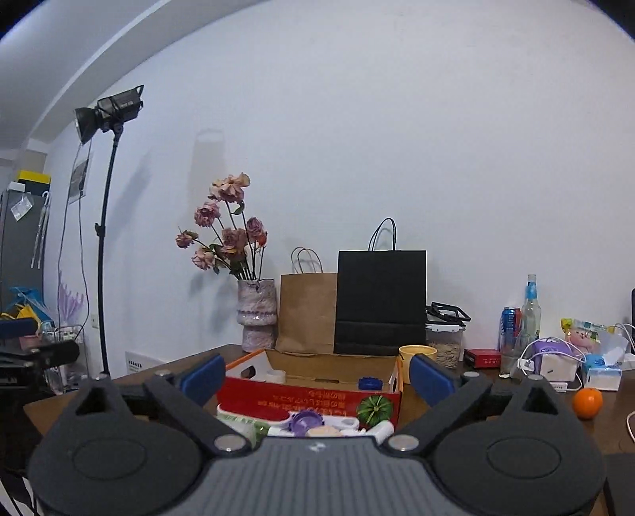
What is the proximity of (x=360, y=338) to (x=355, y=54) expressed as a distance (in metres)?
1.089

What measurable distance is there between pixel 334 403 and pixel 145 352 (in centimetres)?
124.9

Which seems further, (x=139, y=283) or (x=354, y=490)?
(x=139, y=283)

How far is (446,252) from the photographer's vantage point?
0.845 meters

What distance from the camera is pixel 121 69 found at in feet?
4.703

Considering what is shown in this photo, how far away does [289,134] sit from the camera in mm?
1011

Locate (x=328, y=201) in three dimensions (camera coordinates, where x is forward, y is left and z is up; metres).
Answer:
(0.966, -0.030, 0.284)

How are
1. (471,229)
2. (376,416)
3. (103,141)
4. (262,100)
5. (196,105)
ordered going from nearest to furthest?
(376,416)
(471,229)
(262,100)
(196,105)
(103,141)

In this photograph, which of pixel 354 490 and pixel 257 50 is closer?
pixel 354 490

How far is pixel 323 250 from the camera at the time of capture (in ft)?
3.200

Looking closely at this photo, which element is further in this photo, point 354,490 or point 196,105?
point 196,105

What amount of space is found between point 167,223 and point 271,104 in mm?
702

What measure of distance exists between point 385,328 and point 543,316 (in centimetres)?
53.0

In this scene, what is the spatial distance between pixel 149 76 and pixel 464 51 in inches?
72.73

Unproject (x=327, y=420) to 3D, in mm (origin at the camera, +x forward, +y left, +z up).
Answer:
(439, -14, -215)

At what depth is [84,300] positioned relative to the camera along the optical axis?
60.04 inches

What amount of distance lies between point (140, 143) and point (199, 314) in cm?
108.0

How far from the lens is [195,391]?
3.86 inches

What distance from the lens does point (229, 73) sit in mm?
1116

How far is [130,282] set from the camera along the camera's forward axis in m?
1.323

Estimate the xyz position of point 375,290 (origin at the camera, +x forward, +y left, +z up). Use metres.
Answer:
(0.810, -0.156, -0.012)

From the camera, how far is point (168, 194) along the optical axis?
4.017 feet

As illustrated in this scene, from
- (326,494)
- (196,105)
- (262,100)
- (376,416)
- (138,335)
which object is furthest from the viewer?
(138,335)
